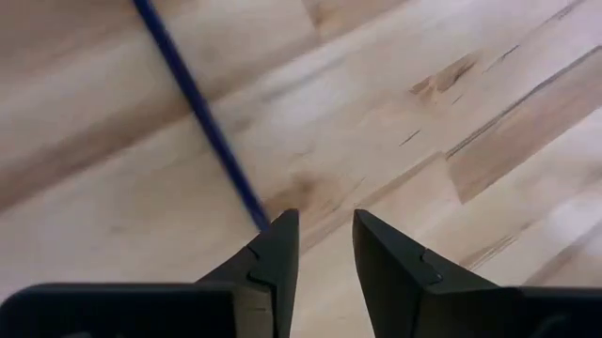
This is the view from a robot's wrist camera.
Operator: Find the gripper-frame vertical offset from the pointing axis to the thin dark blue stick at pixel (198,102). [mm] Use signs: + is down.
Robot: -36
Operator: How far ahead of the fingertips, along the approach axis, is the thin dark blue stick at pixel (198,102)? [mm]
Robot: 54
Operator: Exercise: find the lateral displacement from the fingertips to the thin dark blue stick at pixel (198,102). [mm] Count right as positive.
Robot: -61
